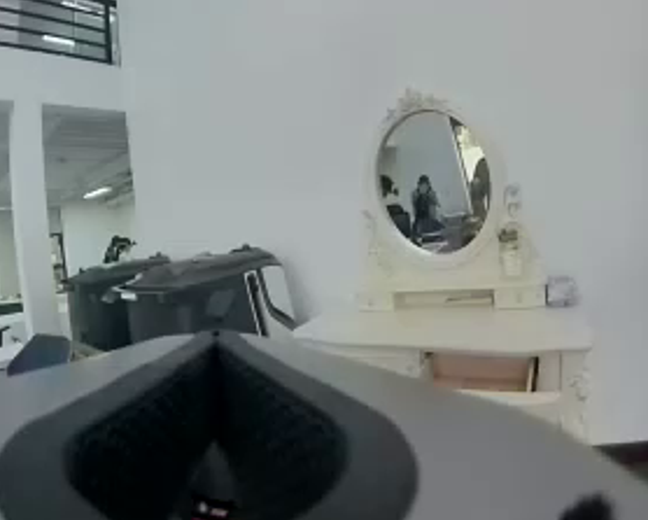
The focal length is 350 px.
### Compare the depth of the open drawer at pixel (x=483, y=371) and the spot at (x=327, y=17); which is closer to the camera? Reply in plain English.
Pretty sure it's the open drawer at pixel (x=483, y=371).

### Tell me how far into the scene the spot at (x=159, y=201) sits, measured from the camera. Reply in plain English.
Its depth is about 2.42 m.

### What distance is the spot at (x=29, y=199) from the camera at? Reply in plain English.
1.91 m, roughly.

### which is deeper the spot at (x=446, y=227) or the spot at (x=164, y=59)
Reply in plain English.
The spot at (x=164, y=59), by depth.

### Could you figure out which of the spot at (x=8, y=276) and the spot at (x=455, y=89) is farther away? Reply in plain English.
Farther: the spot at (x=8, y=276)

